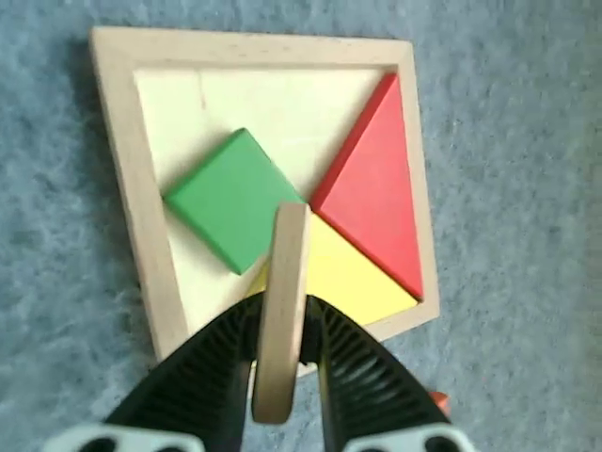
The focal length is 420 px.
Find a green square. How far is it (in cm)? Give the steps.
Location: (230, 200)
Edge pixels: (199, 236), (279, 167)
Apparent size = √((279 − 199)² + (236 − 167)²) = 106 px
True size ≈ 3.6 cm
Depth = focal length × true size / apparent size = 420 × 3.6 / 106 = 14.3 cm
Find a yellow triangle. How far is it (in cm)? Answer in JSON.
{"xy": [353, 273], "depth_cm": 17.1}
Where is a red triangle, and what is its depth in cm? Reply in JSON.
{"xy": [376, 201], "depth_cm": 17.6}
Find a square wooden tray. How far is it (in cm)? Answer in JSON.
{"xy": [114, 141], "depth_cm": 12.1}
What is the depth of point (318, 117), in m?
0.17
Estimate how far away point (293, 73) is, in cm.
15.7
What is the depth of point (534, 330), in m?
0.27
